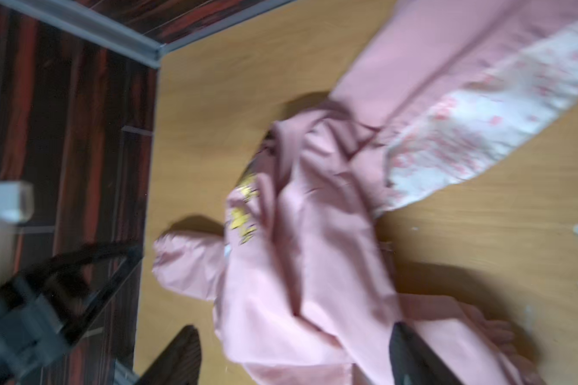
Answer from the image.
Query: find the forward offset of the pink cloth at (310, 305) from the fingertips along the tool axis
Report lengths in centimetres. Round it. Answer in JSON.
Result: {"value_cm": 14}
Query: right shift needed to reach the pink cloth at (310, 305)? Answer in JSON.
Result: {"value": true}
